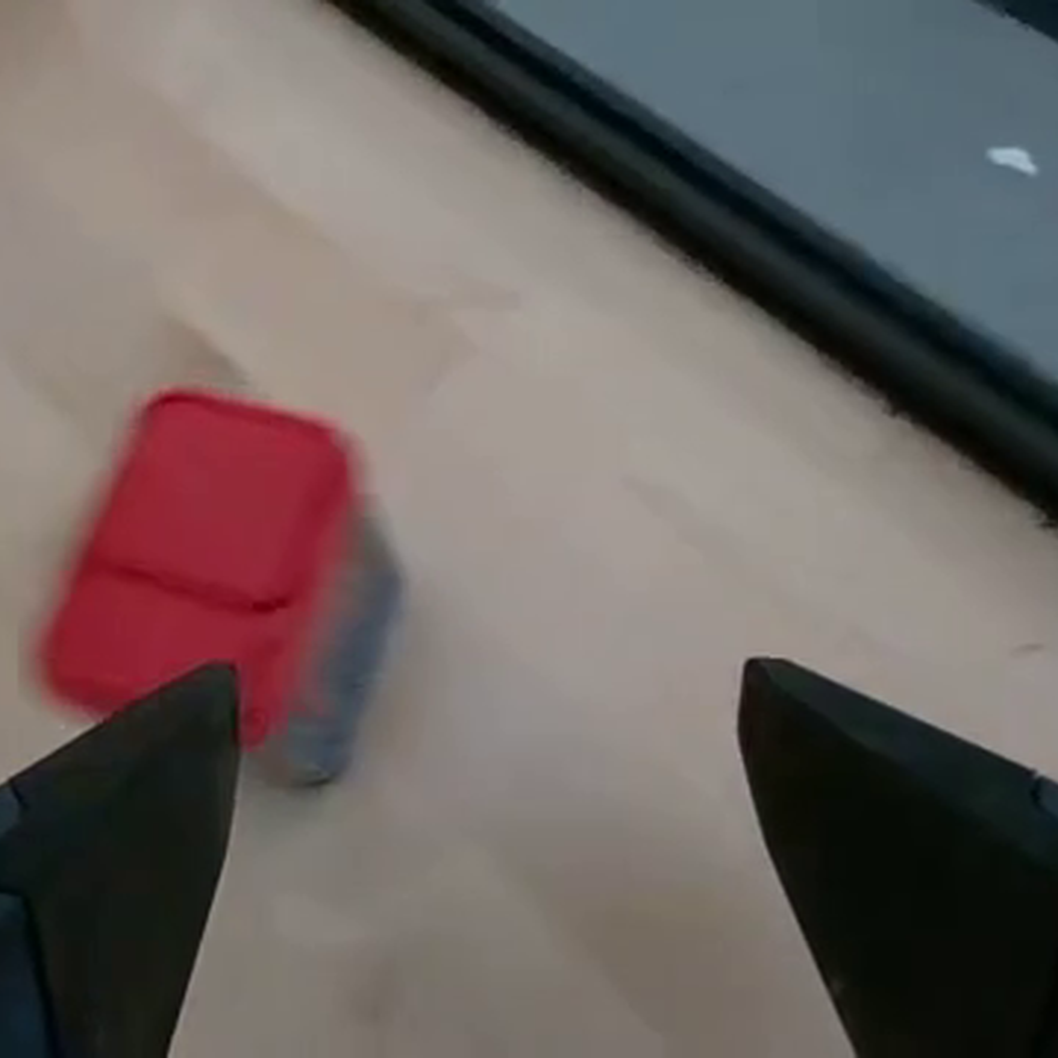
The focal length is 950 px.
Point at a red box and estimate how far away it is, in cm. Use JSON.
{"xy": [221, 539], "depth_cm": 17.2}
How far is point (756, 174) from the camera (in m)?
0.266
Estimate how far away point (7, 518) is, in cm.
27.0
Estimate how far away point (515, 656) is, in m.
0.240
